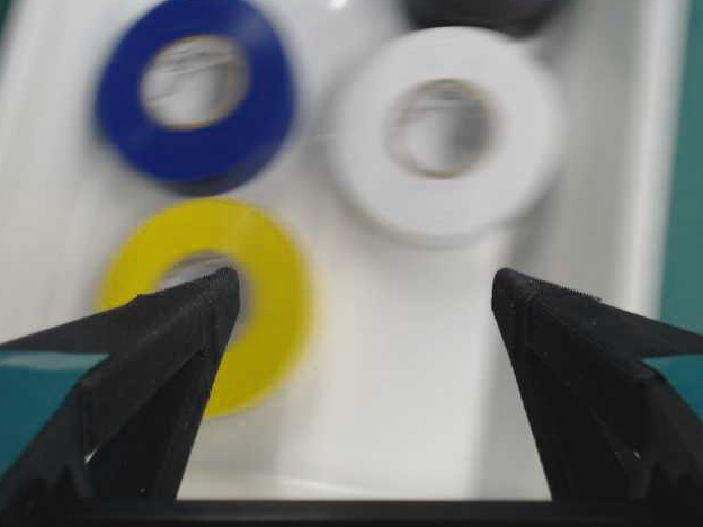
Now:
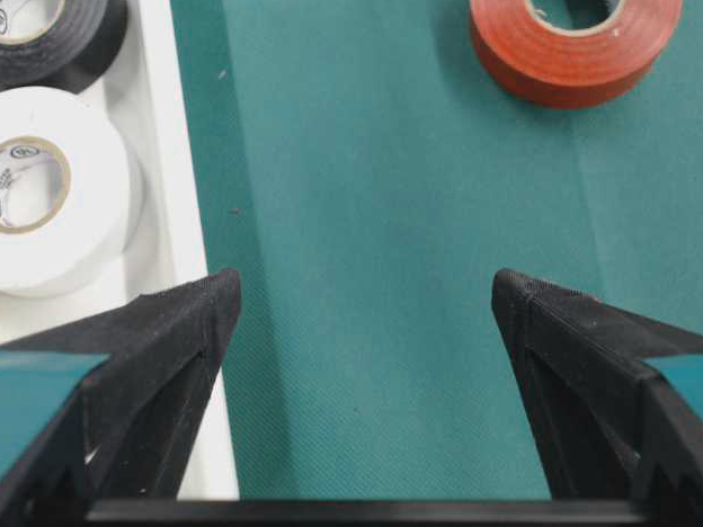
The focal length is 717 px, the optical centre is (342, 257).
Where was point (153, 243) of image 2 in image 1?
[543, 227]
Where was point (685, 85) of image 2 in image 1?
out of view
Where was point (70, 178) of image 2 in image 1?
[494, 137]
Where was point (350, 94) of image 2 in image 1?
out of view
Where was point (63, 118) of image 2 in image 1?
[499, 73]
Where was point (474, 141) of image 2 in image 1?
out of view
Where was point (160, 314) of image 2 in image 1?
on the gripper
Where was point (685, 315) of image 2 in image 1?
out of view
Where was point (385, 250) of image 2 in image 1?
out of view
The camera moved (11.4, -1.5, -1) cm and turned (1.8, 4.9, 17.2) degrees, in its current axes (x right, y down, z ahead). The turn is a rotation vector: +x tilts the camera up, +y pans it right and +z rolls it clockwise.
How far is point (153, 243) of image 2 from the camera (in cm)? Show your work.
Match in image 1: (543, 227)
Lens distortion: small
With the camera's turn undone = (543, 227) rotated by (-1.8, -4.9, -17.2) degrees = (465, 202)
Disparity in x = 465 - 153 = 312 px
Pixels from centre = 465 - 342 = 123 px
Depth = (focal length * move right - pixels from centre * move ahead) / disparity = (717 * 11.4 - 123 * (-1)) / 312 = (8173.8 - (-123)) / 312 = 8296.8 / 312 = 26.6 cm
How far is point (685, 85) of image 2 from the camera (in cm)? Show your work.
Match in image 1: out of view, so can't triangulate
Depth ~ 26.0 cm
